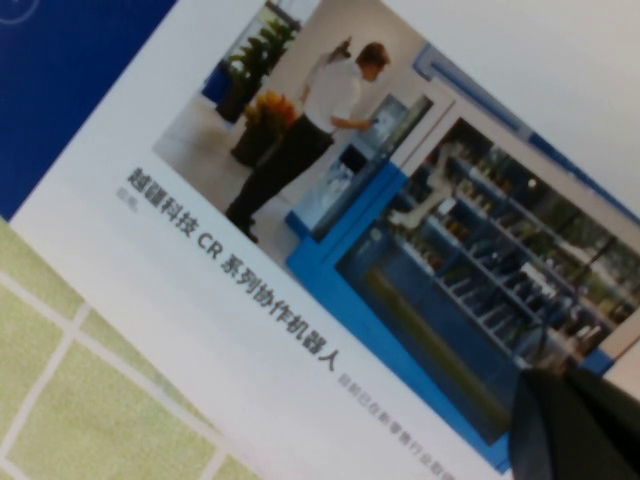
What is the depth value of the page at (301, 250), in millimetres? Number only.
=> 137
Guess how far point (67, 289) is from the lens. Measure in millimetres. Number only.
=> 151
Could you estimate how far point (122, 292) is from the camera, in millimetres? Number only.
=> 146
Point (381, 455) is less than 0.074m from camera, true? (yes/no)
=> no
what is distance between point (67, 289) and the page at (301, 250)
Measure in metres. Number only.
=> 0.061
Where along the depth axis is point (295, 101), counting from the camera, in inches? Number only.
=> 5.4
